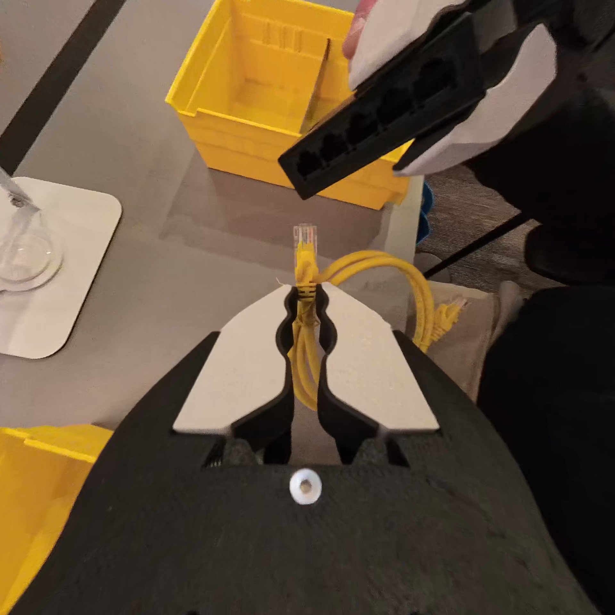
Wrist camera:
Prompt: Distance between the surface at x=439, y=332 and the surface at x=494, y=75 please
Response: Around 0.150 m, point to point.

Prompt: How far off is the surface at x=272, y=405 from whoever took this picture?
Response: About 0.068 m.

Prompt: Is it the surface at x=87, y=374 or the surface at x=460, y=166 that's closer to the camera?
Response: The surface at x=87, y=374 sits closer.

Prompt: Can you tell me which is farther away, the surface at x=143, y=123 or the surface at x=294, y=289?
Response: The surface at x=143, y=123, it's more distant.

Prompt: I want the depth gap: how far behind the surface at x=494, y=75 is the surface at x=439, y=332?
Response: The surface at x=439, y=332 is 0.090 m farther back.

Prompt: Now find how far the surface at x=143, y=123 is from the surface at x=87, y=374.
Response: My estimate is 0.372 m.

